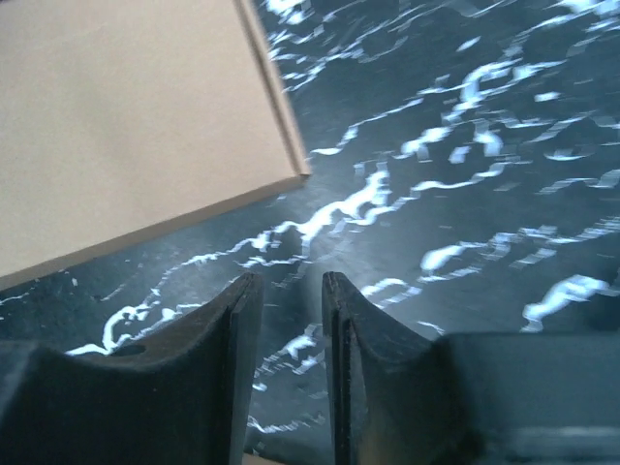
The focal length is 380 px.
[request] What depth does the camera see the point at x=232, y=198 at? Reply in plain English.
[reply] The camera is 19.8 centimetres from the point at x=232, y=198.
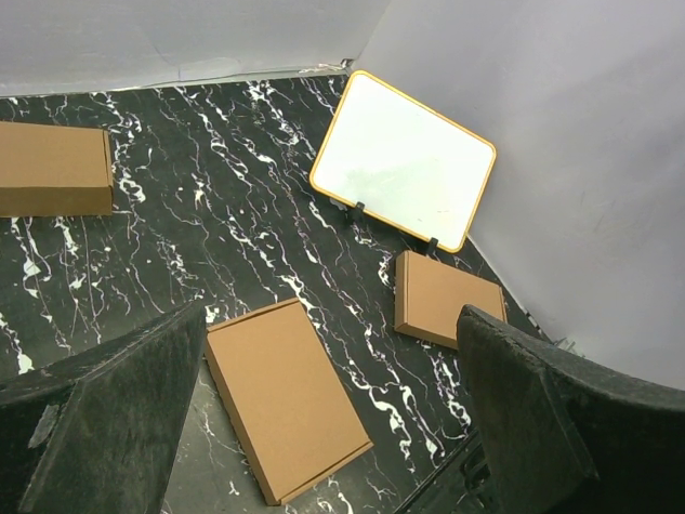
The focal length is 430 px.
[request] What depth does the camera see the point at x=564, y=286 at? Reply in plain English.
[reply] The camera is 77.4 centimetres from the point at x=564, y=286.
